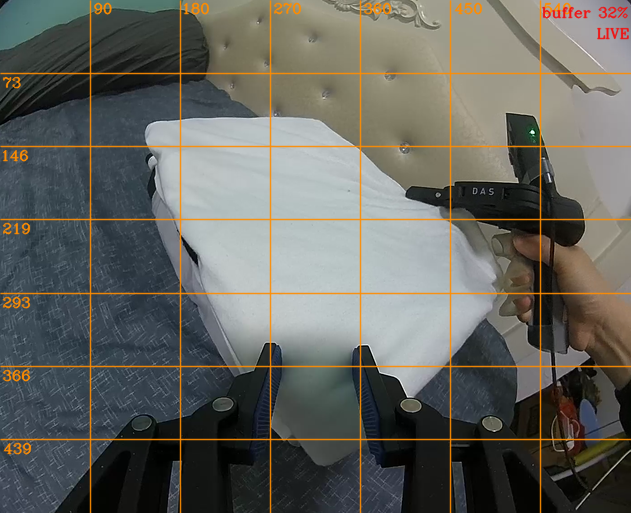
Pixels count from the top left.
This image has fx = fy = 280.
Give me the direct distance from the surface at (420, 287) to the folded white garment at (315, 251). 7.4 cm
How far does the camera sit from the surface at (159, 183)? 18.3 cm
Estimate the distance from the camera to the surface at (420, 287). 17.6 cm
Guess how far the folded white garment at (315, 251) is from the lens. 17.2 cm
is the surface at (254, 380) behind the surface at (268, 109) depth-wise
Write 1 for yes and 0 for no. 0
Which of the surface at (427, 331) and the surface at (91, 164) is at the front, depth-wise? the surface at (427, 331)
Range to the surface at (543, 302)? 17.6 cm
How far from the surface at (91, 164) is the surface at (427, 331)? 51.3 cm
